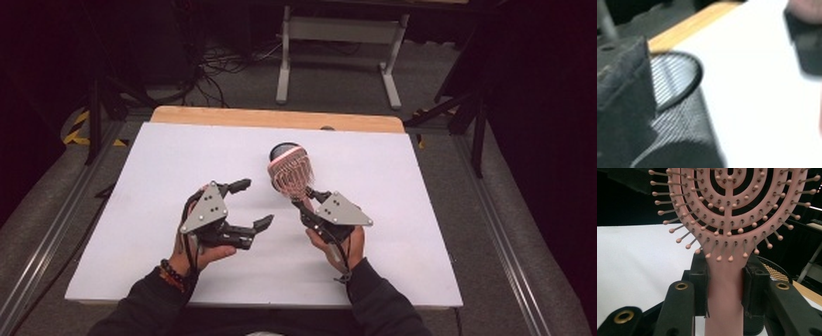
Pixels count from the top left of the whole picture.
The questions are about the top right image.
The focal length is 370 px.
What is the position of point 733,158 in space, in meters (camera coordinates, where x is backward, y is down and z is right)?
(-0.328, 0.065, 0.022)

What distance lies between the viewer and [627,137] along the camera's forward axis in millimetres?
90

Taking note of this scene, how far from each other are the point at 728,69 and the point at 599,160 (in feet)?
1.271

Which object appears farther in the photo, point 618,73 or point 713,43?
point 713,43

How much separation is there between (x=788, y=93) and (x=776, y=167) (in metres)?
0.105

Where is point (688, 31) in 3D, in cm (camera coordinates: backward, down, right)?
(-62.1, -8.6, -3.1)

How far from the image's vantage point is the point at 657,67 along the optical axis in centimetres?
31.3

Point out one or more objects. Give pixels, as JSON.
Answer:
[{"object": "black mesh cup", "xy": [671, 141]}]

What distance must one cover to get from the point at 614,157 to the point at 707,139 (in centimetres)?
20.3

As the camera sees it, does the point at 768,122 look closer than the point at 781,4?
Yes

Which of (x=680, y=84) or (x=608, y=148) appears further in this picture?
(x=680, y=84)

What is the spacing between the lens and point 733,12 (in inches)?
24.43

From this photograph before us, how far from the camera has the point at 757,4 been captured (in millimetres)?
635

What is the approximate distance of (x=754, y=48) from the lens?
0.493m

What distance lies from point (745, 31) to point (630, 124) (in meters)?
0.471

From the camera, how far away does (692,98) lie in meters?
0.255

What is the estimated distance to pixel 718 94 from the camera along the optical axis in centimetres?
41.9

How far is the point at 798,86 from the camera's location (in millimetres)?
397
